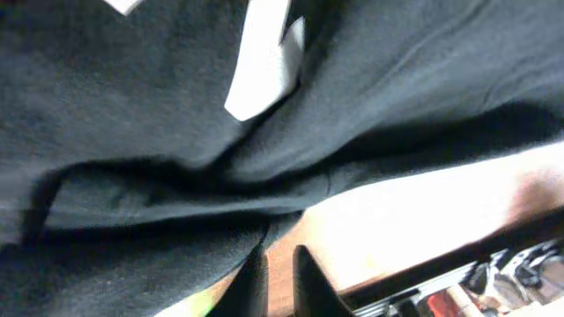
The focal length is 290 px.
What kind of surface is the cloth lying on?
A pale, light-coloured surface

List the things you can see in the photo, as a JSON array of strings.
["dark fabric with white markings", "pale surface", "dark gripper tips", "colourful patterned item with a dark edge"]

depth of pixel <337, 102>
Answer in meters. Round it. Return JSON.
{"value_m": 0.14}

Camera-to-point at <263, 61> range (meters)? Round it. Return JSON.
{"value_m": 0.13}

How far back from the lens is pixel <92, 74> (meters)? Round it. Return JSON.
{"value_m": 0.11}

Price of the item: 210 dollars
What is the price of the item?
The item costs 210 dollars.

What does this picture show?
A blurry close-up of crumpled dark fabric with white markings, lying on a pale surface with a dark-edged, colourful patterned item in the lower right corner.

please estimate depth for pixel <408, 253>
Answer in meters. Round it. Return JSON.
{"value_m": 0.33}

